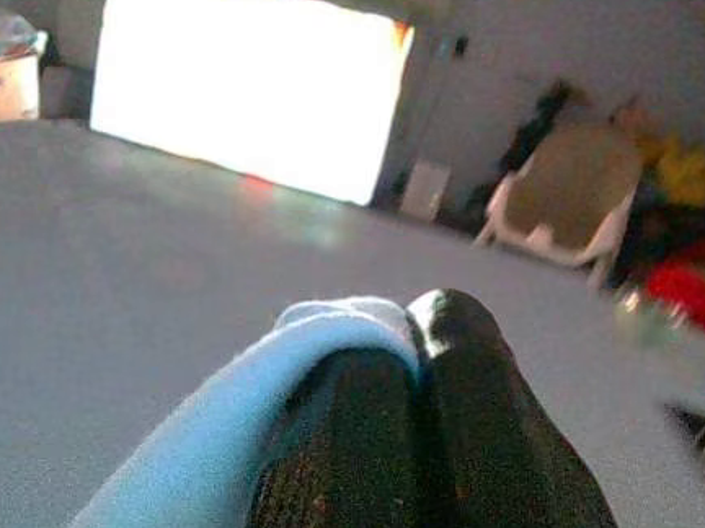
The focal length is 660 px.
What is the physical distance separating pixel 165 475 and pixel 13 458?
0.212 meters

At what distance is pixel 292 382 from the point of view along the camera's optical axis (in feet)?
0.246

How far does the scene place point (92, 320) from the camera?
359 mm

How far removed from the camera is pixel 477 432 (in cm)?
6.6

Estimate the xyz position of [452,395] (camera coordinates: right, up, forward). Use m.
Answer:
(0.011, -0.014, 0.071)

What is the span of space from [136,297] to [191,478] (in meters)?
0.349

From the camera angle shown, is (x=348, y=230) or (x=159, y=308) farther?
(x=348, y=230)

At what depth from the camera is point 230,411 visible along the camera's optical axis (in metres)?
0.073

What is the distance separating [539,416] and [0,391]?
271 millimetres

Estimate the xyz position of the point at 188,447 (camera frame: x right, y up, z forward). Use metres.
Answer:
(-0.018, -0.020, 0.071)

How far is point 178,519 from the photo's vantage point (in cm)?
6.7

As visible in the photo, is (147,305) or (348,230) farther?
(348,230)

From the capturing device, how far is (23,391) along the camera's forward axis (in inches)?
11.17

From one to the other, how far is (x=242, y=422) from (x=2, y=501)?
0.651 feet

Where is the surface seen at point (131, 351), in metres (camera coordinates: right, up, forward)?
(-0.114, -0.045, 0.339)

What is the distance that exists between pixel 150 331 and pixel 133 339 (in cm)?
1.6

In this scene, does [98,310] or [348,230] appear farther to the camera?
[348,230]

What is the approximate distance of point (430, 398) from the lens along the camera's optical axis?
7.4 cm

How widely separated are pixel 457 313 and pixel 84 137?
2.503 feet

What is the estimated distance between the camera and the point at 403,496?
0.060 m

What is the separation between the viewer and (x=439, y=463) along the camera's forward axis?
66 mm
